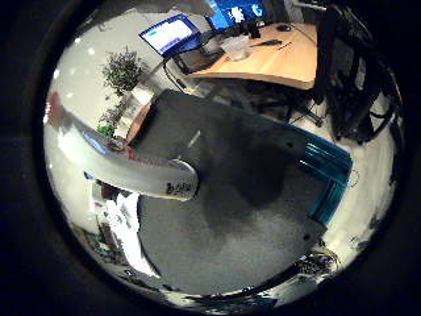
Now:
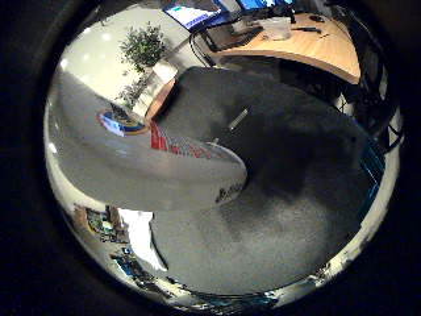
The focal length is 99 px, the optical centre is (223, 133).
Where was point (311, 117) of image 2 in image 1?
[246, 130]
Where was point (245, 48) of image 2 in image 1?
[210, 70]
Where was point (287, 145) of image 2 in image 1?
[226, 154]
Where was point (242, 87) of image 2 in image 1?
[200, 110]
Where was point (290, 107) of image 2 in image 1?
[231, 124]
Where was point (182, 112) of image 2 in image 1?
[156, 134]
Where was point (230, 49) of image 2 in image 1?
[199, 71]
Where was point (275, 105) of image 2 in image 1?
[220, 124]
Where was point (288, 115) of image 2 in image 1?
[229, 130]
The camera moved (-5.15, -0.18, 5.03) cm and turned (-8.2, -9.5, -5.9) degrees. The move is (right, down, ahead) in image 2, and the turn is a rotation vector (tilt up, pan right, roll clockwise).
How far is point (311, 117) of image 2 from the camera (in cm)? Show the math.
Same point in image 1: (246, 130)
Lens distortion: too large to triangulate
Depth: about 10.6 cm
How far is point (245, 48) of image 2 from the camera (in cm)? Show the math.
Same point in image 1: (210, 70)
Lens distortion: too large to triangulate
Depth: about 30.5 cm
